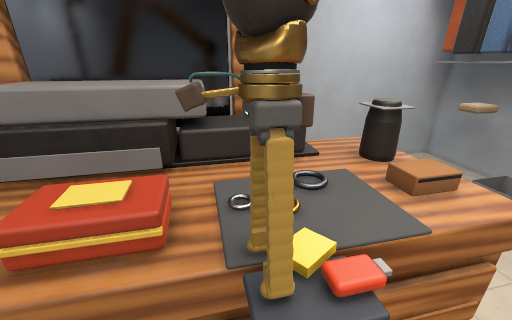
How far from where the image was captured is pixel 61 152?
1.956 ft

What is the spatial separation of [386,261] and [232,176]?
0.390 metres

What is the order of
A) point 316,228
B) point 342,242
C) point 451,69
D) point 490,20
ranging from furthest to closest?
point 451,69 → point 490,20 → point 316,228 → point 342,242

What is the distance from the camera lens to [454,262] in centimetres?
52.0

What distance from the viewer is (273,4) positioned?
20.3 centimetres

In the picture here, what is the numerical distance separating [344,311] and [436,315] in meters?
0.383

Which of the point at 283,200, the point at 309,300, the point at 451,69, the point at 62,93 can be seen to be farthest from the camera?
the point at 451,69

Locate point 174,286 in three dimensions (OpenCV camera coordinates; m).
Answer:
(-0.116, 0.180, 0.346)

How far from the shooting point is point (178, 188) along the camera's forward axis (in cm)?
58.7

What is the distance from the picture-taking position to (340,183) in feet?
1.958

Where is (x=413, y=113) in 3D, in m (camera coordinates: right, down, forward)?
(2.117, -0.625, 3.274)

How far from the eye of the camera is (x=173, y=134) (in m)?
0.730

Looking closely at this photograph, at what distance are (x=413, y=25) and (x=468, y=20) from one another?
1.778 feet

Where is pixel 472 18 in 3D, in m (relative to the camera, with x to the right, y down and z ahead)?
(2.086, -1.363, 2.347)

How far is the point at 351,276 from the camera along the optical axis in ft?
0.985

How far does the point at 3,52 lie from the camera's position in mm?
656

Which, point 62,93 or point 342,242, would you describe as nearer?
point 342,242

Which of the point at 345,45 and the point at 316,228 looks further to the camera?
the point at 345,45

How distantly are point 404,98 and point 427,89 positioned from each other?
343mm

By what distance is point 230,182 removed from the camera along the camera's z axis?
60.0cm

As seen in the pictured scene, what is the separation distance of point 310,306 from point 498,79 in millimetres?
3607

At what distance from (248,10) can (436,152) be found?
4055 mm

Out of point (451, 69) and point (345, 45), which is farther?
point (451, 69)
